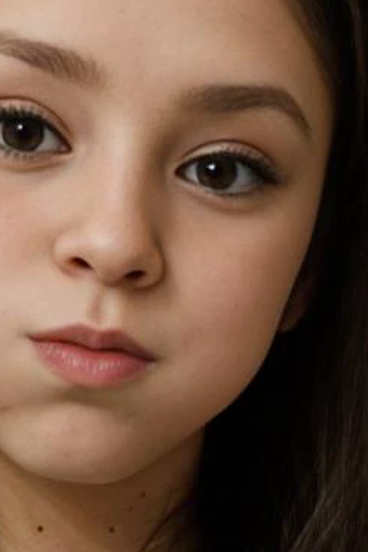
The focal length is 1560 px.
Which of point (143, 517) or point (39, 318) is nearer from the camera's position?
point (39, 318)

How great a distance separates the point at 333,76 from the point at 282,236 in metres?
0.11

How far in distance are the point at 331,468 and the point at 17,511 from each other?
0.19 m

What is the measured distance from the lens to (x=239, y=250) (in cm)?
73

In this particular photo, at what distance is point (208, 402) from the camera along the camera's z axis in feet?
2.36

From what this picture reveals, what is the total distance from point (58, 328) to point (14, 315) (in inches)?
0.9

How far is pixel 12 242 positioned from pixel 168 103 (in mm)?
93

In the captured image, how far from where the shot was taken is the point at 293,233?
2.49 ft

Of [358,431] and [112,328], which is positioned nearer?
[112,328]

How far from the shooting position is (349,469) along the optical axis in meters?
0.87

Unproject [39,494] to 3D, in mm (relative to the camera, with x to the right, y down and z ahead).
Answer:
(-72, 110, 781)

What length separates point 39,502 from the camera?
2.57ft

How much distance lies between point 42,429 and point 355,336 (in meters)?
0.25

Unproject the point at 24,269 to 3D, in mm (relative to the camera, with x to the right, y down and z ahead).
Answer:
(-70, -3, 683)

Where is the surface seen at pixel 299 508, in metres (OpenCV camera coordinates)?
(0.06, 0.13, 0.88)

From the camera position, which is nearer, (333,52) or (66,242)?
(66,242)

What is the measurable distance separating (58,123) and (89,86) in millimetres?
23

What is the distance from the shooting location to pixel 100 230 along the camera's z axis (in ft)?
2.20

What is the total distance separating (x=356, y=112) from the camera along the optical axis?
836 mm

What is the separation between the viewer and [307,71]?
0.77 m

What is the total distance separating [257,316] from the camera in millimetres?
729
